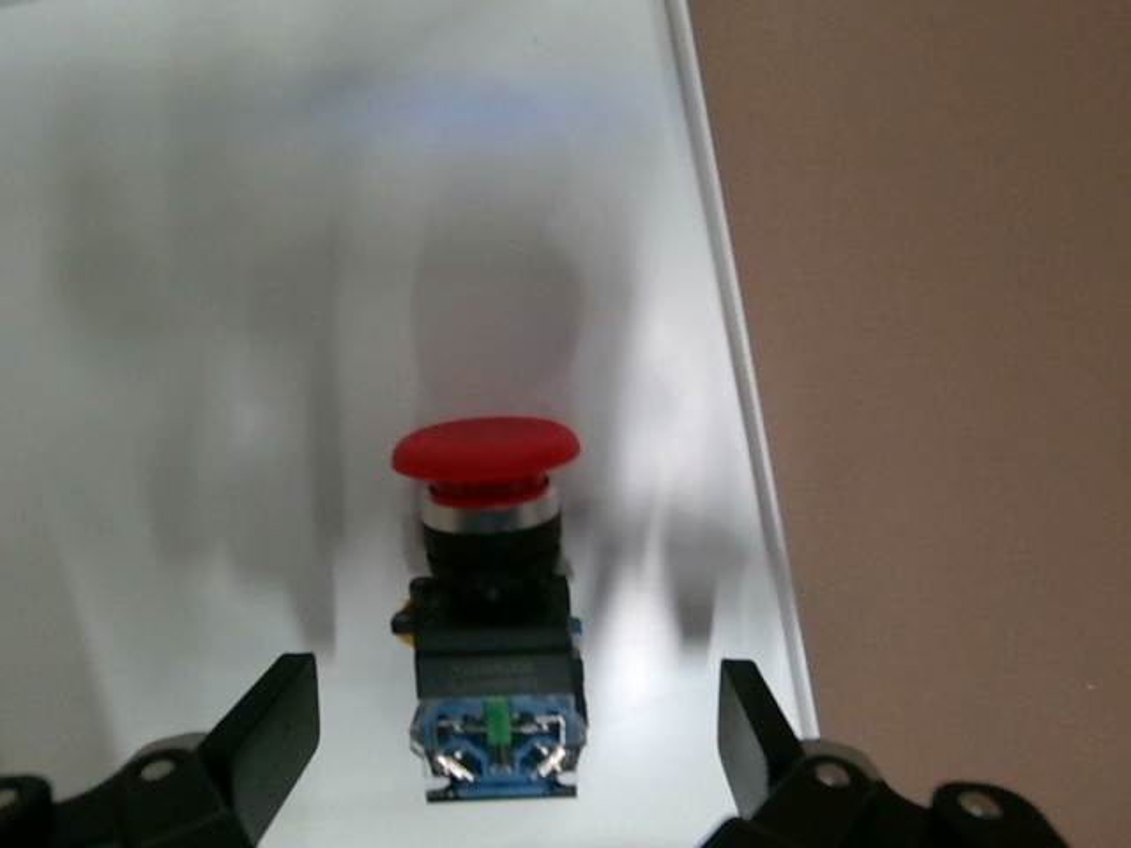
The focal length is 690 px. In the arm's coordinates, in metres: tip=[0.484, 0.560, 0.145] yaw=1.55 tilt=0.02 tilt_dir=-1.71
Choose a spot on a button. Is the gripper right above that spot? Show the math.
Button: at (486, 612)
Where the gripper would land: (524, 675)
Offset right in the picture ~ -0.006 m
Offset up in the picture ~ 0.023 m
Picture right, in the arm's axes = (cos(yaw), sin(yaw)) = (cos(1.55), sin(1.55)) = (0.021, 1.000)
Picture up, in the arm's axes = (-sin(yaw), cos(yaw)) = (-1.000, 0.021)
Move = offset right * picture right + offset up * picture up = -0.006 * (0.021, 1.000) + 0.023 * (-1.000, 0.021) = (-0.023, -0.006) m
New position = tip + move = (0.484, 0.560) + (-0.023, -0.006) = (0.461, 0.554) m
Distance to move = sqrt((-0.023)**2 + (-0.006)**2) = 0.024 m
Lined up (within 0.02 m)? 0.024 >= 0.02, so no
